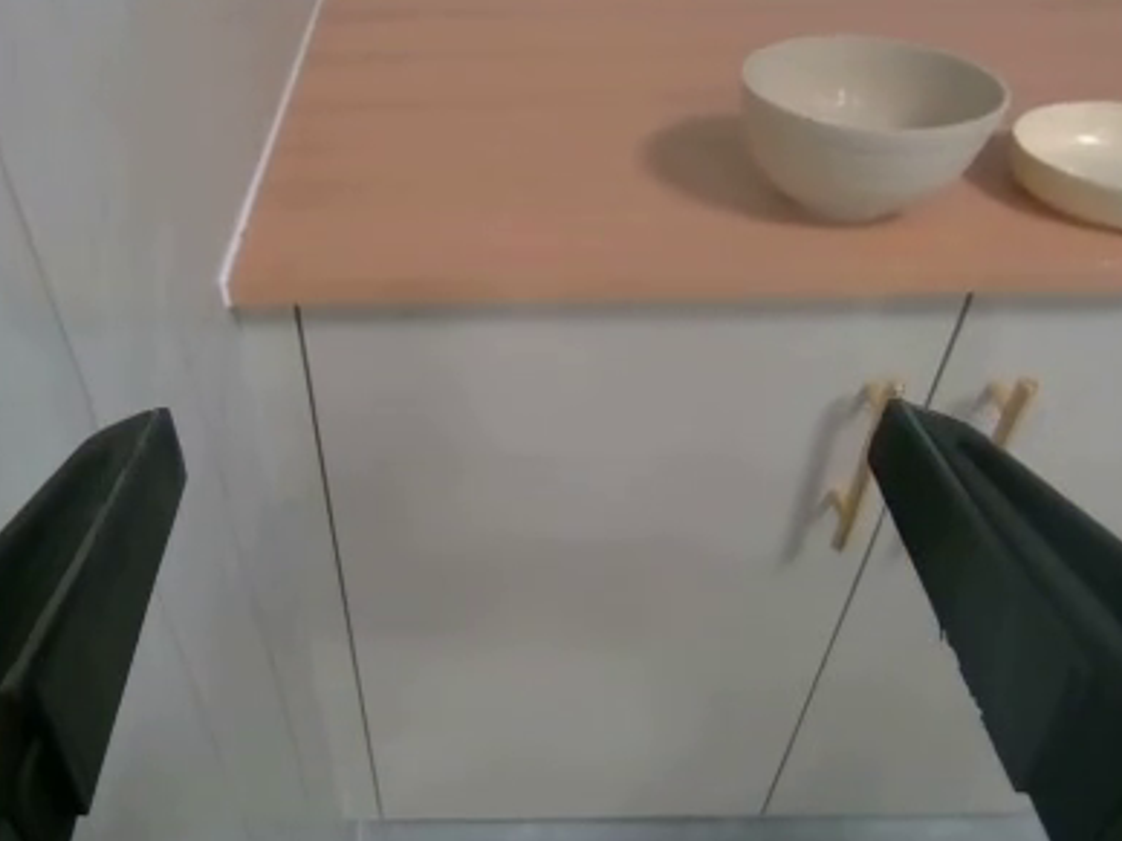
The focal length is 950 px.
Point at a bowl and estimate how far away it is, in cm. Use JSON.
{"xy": [860, 148], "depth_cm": 48.0}
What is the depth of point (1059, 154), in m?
0.58
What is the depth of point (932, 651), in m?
0.74
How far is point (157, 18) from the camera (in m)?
0.37
